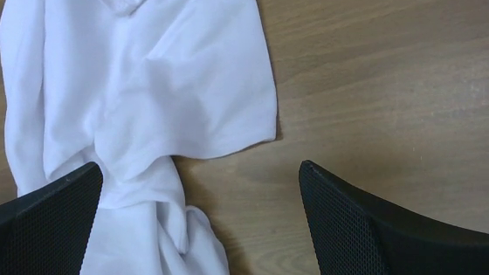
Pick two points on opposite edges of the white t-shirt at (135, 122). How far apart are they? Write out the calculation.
Physical span ≈ 21.9 cm
Edge pixels: (6, 122), (275, 122)
Apparent span = 275 - 6 = 269 px
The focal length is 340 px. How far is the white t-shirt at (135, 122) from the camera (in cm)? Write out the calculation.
Distance = focal length · physical span / apparent span = 340 · 21.9 / 269 = 27.7 cm
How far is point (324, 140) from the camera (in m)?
0.230
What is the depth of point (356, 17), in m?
0.223
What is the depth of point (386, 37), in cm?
21.5
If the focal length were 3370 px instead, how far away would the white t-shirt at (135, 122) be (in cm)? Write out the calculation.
Distance = focal length · physical span / apparent span = 3370 · 21.9 / 269 = 274.4 cm
